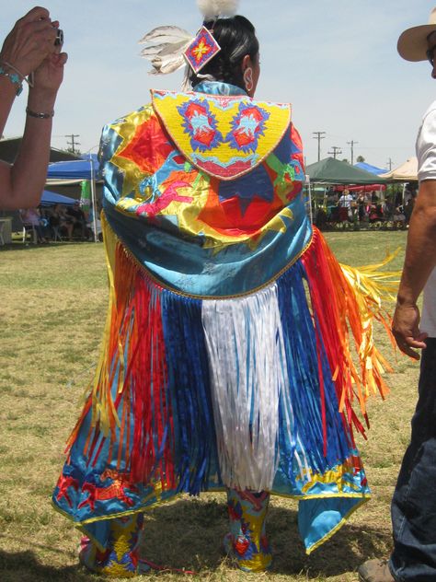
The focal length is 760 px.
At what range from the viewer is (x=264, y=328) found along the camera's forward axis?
2266 millimetres

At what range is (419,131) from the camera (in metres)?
1.93

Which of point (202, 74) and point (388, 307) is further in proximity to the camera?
point (388, 307)

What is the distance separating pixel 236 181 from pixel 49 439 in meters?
1.92

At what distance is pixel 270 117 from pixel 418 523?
124cm

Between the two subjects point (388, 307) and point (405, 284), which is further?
point (388, 307)

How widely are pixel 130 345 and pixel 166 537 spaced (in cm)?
80

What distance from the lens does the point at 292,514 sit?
2836 millimetres

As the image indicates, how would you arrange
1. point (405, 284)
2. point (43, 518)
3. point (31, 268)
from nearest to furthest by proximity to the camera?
point (405, 284) < point (43, 518) < point (31, 268)

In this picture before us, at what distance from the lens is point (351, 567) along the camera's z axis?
2.40 m

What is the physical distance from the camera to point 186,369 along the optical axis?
227cm

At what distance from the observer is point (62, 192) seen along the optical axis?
2688cm

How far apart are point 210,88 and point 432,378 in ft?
3.54

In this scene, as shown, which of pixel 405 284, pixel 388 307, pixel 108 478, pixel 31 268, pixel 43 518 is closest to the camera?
pixel 405 284

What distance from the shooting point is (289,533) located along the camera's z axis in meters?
2.66

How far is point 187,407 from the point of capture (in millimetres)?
2279

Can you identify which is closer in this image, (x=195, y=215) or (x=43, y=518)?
(x=195, y=215)

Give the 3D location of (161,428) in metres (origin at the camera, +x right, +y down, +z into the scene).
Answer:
(-0.17, 0.41, 2.27)

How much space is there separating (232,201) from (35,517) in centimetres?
139

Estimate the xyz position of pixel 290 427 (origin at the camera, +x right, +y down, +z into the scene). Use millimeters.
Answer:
(215, 408, 2279)

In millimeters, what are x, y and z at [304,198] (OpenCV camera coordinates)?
(271, -291, 2408)

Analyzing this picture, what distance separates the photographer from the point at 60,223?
63.8 ft

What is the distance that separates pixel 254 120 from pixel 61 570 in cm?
151
